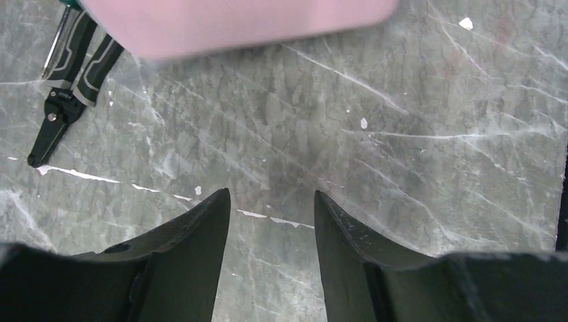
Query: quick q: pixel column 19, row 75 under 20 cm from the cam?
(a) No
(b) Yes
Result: a
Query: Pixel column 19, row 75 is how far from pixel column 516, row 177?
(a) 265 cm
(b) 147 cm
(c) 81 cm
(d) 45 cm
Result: d
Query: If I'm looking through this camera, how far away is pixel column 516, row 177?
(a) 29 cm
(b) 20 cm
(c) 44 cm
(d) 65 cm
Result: b
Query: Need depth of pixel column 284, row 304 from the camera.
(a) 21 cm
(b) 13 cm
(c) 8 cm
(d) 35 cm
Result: a
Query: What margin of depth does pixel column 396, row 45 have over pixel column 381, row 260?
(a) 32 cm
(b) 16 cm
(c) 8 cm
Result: b
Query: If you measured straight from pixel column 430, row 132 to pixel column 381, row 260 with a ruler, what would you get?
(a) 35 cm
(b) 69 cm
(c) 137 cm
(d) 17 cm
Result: d
